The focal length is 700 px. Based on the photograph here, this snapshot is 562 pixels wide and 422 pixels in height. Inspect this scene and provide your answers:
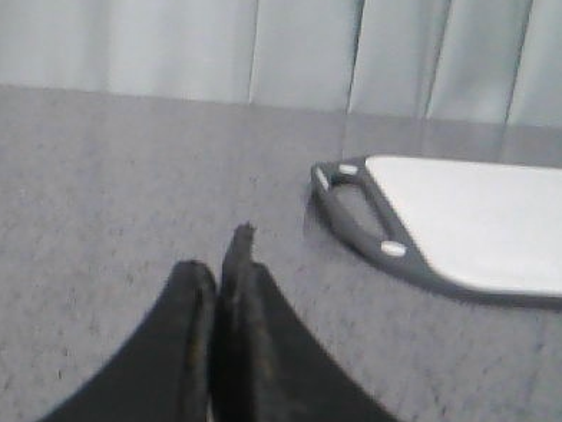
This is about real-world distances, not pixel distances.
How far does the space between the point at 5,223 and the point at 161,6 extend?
37.9cm

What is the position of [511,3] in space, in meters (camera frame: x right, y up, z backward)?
(0.251, 0.227, -0.777)

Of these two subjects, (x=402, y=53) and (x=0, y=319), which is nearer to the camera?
(x=0, y=319)

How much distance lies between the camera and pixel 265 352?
91 millimetres

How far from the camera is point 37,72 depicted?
750mm

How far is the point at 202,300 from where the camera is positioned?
0.365ft

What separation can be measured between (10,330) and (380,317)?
18.5cm

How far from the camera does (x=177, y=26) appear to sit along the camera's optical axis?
743 mm

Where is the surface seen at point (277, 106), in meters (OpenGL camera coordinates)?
(-0.004, 0.118, -0.793)

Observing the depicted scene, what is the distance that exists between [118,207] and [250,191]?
10.6 cm

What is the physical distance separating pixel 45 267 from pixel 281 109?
1.458ft

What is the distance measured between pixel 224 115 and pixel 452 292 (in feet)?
1.281

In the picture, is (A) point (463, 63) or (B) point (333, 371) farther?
(A) point (463, 63)

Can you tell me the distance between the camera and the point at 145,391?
0.258 ft

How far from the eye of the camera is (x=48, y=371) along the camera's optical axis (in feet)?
0.991

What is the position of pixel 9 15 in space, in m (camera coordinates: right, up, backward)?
(-0.289, 0.208, -0.719)

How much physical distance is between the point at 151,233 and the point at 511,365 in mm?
217

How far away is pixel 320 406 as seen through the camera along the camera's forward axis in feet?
0.258

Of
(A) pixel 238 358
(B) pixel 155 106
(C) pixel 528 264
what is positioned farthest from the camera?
(B) pixel 155 106

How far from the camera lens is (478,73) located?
2.644 feet

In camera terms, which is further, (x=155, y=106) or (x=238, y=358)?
(x=155, y=106)

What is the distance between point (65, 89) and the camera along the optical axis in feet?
2.498

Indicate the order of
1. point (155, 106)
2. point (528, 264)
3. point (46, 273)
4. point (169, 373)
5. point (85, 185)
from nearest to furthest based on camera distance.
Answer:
point (169, 373) → point (46, 273) → point (528, 264) → point (85, 185) → point (155, 106)
